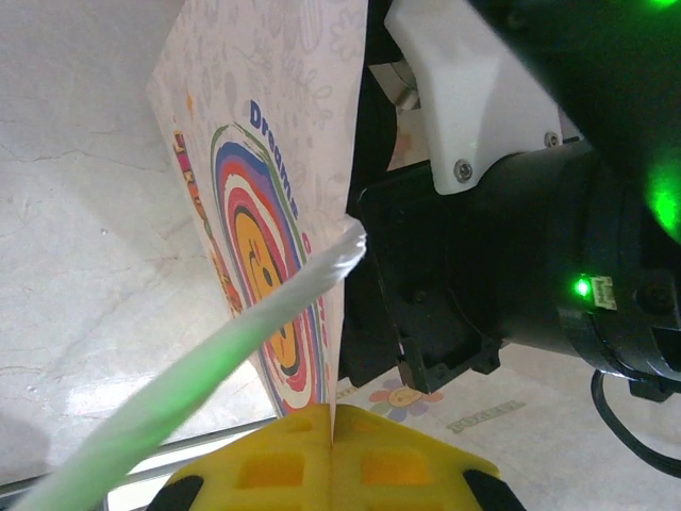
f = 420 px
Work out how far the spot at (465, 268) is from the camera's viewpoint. 11.8 centimeters
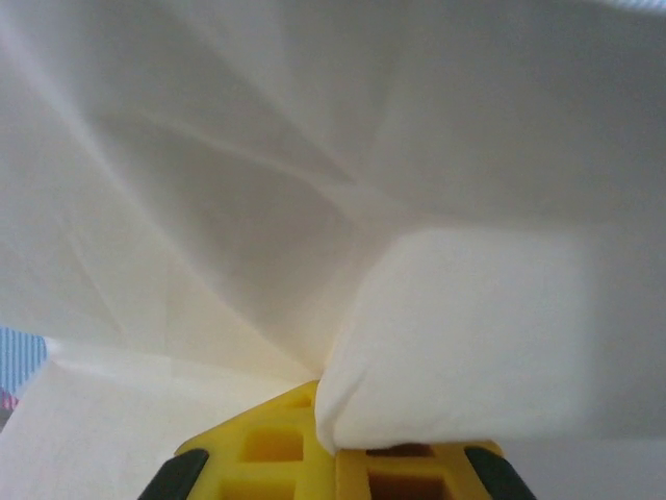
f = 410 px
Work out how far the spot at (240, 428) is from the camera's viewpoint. 7.0 centimeters
